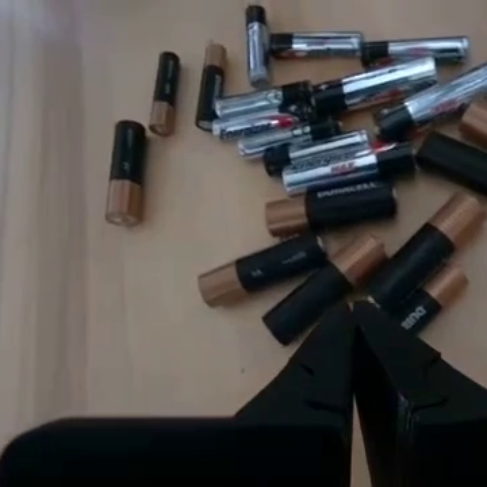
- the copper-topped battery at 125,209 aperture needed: 0.6 inches.
